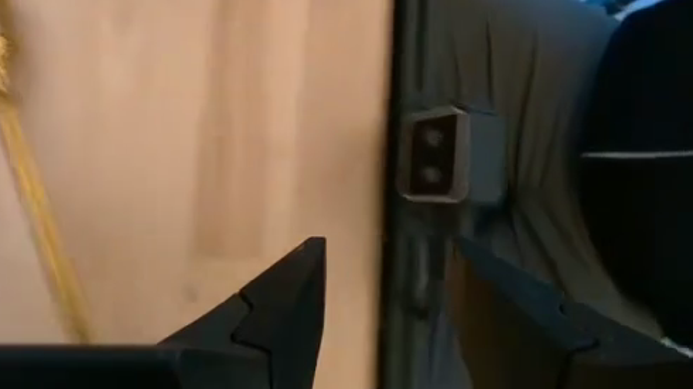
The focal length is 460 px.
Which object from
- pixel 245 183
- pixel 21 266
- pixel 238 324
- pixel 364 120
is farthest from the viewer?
pixel 364 120

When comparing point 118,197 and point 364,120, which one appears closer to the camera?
point 118,197

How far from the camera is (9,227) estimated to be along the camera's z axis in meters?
0.176

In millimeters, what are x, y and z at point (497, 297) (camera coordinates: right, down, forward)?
(25, 17, 78)

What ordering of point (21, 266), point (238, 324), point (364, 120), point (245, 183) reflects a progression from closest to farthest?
point (238, 324), point (21, 266), point (245, 183), point (364, 120)

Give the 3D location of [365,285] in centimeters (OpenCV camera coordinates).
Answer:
(1.0, 4.7, 24.3)

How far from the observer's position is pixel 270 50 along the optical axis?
22.3 cm

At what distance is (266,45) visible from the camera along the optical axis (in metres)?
0.222

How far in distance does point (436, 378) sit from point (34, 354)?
25.1cm

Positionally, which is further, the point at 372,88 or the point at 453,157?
the point at 372,88

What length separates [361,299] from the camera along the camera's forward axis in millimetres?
241

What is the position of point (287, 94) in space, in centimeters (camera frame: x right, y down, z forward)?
(-2.9, -5.0, 22.6)

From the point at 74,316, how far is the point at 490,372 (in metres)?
0.171

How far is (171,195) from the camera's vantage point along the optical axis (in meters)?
0.202

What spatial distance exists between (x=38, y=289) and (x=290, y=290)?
0.506 ft

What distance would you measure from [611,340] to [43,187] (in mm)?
198

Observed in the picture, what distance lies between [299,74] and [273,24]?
0.027 meters

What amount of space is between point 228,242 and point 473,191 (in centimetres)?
11.3

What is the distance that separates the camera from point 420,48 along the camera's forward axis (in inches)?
10.20

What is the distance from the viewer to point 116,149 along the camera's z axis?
193 millimetres

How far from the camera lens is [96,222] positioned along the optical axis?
0.619 ft

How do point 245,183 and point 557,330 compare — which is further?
point 245,183

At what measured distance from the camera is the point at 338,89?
0.239 meters
